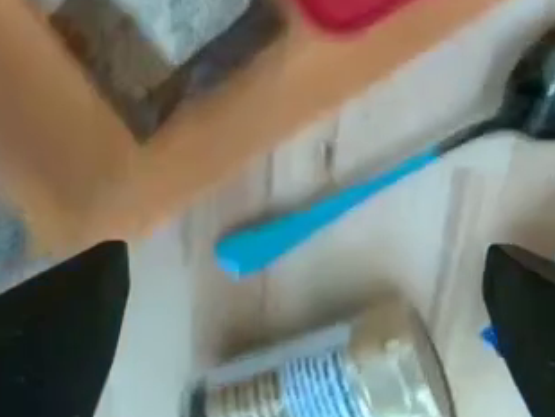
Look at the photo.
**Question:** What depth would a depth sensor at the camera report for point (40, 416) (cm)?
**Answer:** 7.5 centimetres

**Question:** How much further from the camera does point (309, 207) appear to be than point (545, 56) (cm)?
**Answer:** 4.7 centimetres

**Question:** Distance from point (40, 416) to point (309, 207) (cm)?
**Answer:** 18.9 centimetres

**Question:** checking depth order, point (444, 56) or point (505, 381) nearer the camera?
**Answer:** Point (444, 56)

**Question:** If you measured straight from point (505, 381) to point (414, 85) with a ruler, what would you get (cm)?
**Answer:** 15.7 centimetres

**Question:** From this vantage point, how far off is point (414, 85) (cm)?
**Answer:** 23.1 centimetres

